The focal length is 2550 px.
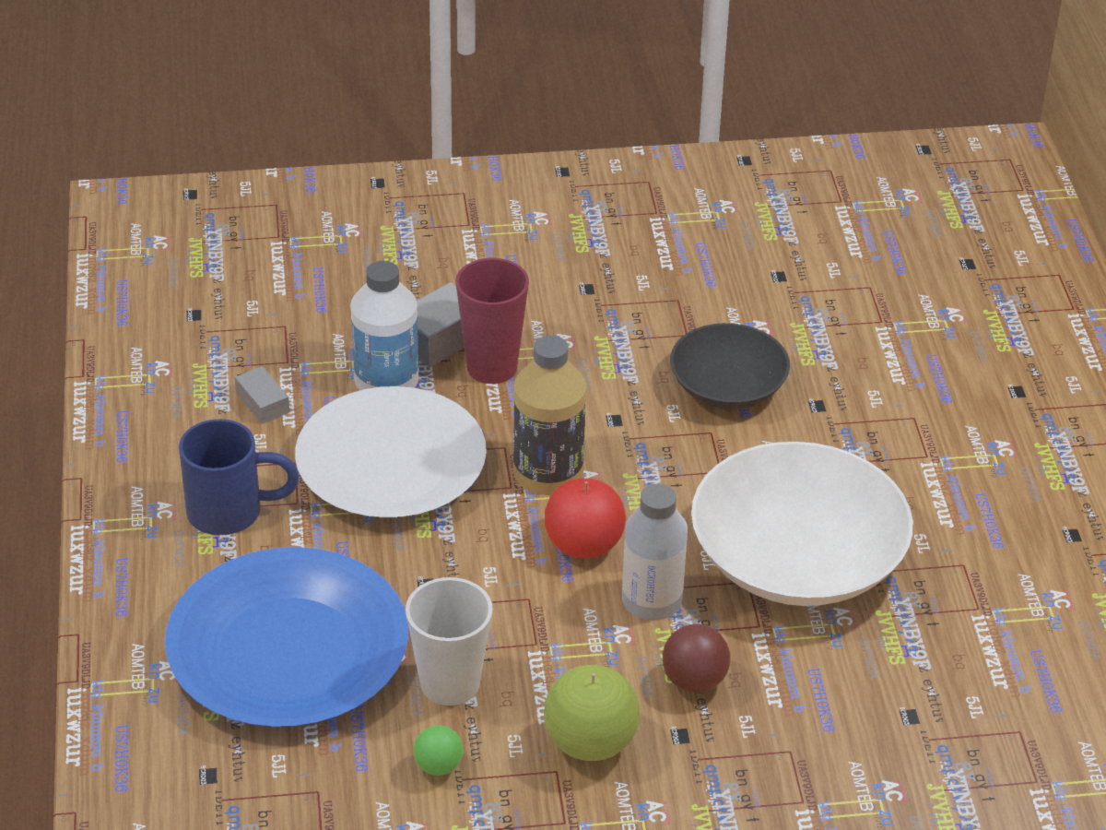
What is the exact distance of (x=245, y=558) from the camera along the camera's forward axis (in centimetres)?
220.0

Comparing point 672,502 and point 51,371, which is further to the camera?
point 51,371

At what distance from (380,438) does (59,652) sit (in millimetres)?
368

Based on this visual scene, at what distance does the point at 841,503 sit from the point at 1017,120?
1751 millimetres

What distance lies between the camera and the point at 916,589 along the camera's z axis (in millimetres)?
2216

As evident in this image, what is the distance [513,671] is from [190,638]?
273 millimetres

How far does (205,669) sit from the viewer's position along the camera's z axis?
2.120 metres

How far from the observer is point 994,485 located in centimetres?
231.5

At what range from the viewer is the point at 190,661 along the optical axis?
2.121 meters

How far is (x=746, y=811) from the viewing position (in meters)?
2.033

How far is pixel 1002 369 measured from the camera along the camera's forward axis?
2.433 m

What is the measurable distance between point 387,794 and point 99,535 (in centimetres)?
39.3

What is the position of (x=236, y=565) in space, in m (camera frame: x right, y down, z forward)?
(-0.273, 0.130, 2.196)

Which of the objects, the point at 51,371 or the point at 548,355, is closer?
the point at 548,355

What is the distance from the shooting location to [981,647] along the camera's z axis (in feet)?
7.110

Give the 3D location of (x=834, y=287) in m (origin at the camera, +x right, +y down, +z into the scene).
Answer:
(0.278, -0.126, 2.520)

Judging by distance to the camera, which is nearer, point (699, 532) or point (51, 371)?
point (699, 532)
